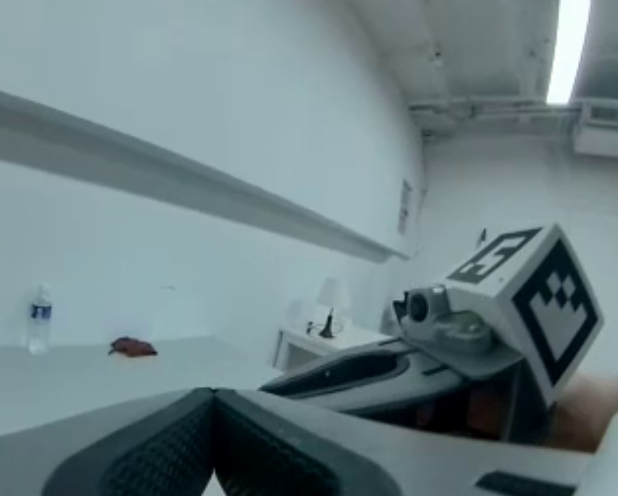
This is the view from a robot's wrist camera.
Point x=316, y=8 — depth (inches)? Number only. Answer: 57.1
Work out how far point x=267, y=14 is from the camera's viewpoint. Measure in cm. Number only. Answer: 111.1
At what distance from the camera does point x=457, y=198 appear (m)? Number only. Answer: 3.533
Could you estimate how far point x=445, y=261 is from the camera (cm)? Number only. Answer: 349.6
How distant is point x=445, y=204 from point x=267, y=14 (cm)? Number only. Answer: 306.1
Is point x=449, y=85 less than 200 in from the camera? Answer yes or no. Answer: Yes
